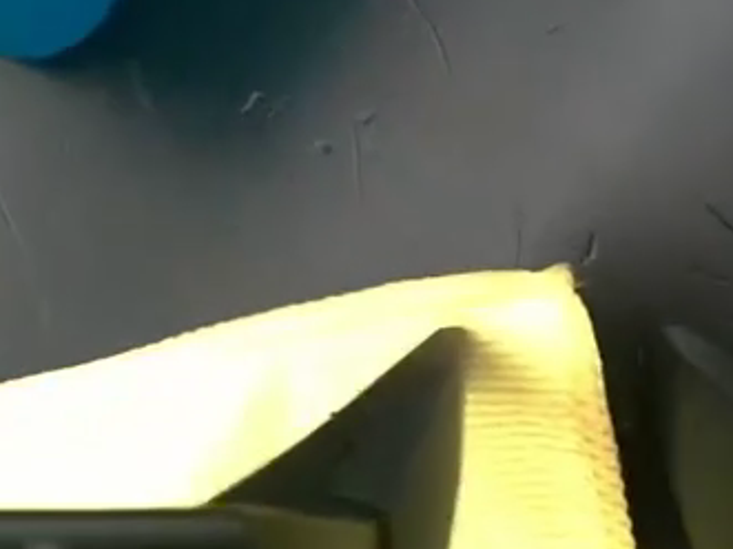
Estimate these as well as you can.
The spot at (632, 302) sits 9.7 cm from the camera.
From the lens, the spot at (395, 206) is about 10.9 cm away.
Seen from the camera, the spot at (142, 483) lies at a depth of 11.3 cm.
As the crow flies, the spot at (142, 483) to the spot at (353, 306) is 4.0 cm.
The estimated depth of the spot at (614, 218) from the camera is 9.8 cm.
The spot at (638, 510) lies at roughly 9.4 cm from the camera.
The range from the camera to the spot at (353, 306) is 10.6 cm.
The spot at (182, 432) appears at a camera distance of 11.0 cm.
